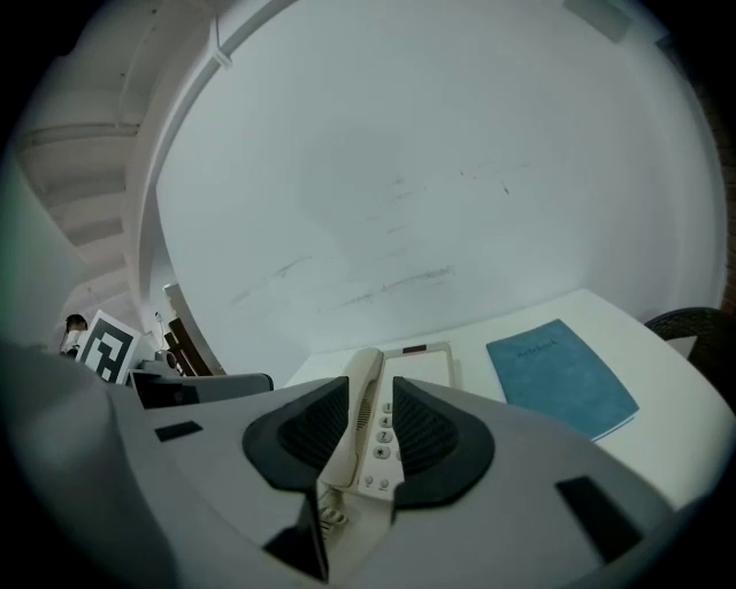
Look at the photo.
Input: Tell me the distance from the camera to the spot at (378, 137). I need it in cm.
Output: 30 cm.
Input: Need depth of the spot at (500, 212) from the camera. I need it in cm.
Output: 28 cm.
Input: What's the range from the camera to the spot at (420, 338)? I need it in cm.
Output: 41 cm.
